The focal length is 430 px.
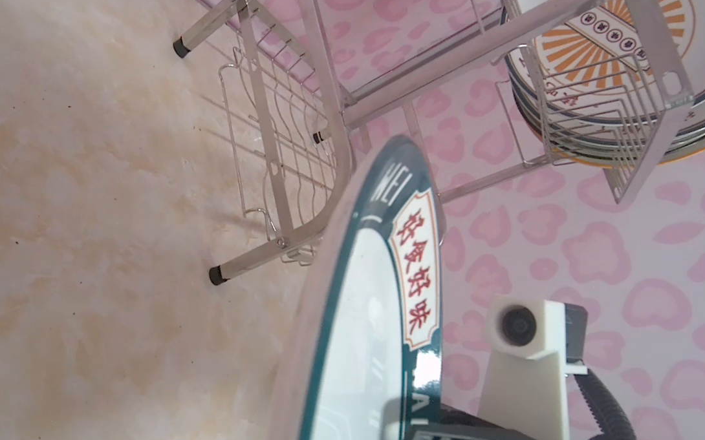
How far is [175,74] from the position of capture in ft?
1.378

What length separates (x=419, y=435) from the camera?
7.85 inches

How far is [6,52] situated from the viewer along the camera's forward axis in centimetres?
25.2

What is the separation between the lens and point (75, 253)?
0.252m

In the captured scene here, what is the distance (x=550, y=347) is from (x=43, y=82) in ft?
1.149

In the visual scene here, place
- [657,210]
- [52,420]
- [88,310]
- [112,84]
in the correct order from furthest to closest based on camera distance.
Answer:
[657,210]
[112,84]
[88,310]
[52,420]

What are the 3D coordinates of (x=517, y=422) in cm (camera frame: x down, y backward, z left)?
(10.3, -25.1, -8.5)

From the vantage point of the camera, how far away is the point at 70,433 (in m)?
0.210

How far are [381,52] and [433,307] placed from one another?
25.78 inches

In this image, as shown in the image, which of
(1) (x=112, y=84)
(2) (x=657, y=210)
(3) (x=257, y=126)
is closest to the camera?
(1) (x=112, y=84)

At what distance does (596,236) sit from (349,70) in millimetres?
461

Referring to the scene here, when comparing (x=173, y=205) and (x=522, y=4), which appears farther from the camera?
(x=522, y=4)

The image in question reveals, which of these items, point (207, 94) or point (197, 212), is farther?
point (207, 94)

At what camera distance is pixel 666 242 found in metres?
0.725

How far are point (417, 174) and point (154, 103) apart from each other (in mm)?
299

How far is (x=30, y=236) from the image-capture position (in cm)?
22.7

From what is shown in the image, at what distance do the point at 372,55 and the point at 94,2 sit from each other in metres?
0.525

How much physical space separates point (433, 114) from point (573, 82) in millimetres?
430

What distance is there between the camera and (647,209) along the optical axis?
738mm

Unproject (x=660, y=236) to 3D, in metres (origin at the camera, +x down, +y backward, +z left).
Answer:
(0.028, -0.728, -0.416)

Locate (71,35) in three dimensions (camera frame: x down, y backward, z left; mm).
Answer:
(-135, -310, 217)

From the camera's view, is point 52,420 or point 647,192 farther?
point 647,192

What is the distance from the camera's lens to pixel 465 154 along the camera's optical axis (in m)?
0.838
